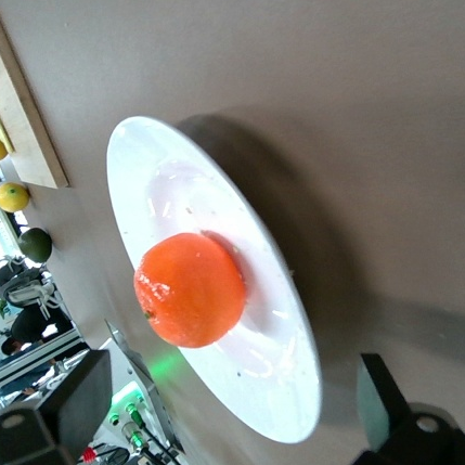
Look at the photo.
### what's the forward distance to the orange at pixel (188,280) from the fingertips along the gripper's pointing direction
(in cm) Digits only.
7.9

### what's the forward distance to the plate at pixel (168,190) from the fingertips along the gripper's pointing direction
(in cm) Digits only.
13.4

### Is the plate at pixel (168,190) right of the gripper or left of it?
left

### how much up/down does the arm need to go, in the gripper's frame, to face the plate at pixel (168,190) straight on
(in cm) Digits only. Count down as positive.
-5.8

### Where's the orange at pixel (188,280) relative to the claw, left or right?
left

